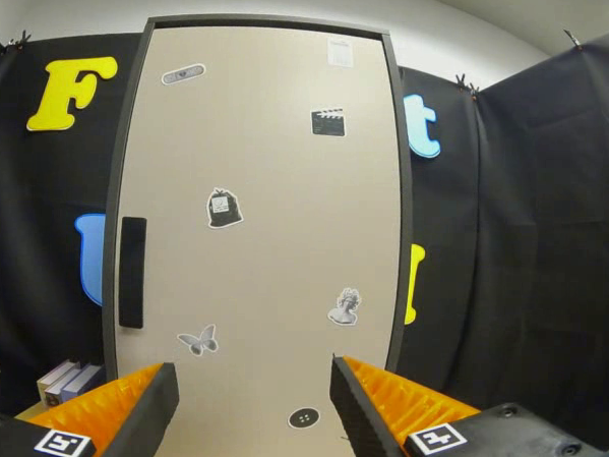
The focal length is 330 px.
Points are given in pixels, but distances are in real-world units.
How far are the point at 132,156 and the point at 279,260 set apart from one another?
0.225 metres

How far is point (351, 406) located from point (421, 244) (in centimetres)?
100.6

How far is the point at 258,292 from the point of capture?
353 mm

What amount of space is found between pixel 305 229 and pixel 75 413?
310mm

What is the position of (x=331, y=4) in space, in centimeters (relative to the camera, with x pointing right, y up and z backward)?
(17.9, 112.2, -114.5)

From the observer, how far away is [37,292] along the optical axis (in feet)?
2.236

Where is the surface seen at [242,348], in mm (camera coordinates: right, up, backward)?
(-66, -156, -345)

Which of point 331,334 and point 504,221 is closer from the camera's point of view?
point 331,334

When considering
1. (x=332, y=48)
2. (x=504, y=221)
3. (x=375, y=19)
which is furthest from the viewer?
(x=375, y=19)

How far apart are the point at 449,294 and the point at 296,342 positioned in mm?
899

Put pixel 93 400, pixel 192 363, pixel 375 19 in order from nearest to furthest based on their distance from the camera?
1. pixel 93 400
2. pixel 192 363
3. pixel 375 19

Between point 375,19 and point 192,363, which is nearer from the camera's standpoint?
point 192,363

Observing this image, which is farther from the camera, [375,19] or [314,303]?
[375,19]

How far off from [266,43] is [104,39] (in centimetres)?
78.9

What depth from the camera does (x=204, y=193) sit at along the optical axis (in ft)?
1.162

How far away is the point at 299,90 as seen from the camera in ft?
1.254

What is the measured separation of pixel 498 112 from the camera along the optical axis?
993 millimetres

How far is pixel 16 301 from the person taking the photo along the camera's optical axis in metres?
0.653

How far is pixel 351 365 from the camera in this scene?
138 mm

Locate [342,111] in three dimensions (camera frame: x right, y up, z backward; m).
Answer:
(0.051, 0.164, -0.385)

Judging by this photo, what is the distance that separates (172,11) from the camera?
0.945 meters

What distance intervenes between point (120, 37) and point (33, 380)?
4.242ft

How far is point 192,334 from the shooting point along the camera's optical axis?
1.106ft
